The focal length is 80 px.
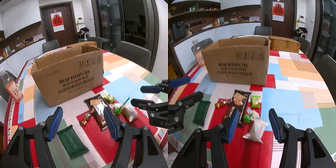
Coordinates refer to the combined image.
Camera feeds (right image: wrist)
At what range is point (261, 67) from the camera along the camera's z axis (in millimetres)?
236

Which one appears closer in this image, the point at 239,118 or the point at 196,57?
the point at 239,118

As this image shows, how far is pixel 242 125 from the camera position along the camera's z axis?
0.19 metres

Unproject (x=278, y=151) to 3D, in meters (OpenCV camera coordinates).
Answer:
(0.064, 0.164, 0.136)

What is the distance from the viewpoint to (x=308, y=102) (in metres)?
0.23

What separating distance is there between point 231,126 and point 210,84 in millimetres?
288

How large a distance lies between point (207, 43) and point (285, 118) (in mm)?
1131

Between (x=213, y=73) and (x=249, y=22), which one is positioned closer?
(x=213, y=73)

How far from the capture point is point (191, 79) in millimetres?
358

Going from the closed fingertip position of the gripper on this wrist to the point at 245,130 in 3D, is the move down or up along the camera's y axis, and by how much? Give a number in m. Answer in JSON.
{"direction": "down", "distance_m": 0.078}

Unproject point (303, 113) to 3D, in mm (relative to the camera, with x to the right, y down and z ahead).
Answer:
(166, 92, 207)

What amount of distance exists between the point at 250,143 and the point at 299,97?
223 millimetres

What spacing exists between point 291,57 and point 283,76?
241mm

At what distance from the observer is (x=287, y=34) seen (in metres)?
1.93

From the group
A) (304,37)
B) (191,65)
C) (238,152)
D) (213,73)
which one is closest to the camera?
(238,152)

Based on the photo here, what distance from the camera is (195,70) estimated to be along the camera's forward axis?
1.387ft

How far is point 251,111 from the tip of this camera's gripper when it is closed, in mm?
99

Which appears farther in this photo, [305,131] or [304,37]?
[304,37]

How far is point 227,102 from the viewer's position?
238 mm

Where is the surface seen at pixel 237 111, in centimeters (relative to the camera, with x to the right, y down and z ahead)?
(-2.3, 4.1, 11.3)

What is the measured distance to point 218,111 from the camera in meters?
0.23

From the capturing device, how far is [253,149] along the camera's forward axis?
0.476ft

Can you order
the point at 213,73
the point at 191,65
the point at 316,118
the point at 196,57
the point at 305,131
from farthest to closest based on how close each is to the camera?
the point at 191,65 > the point at 196,57 > the point at 213,73 > the point at 316,118 > the point at 305,131

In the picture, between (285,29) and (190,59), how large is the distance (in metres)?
2.49

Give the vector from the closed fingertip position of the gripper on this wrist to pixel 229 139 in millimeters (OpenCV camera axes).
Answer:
(-27, 10, -62)

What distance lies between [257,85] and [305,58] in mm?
476

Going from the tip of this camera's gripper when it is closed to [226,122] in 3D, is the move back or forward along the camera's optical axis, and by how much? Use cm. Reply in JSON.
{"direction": "back", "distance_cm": 4.3}
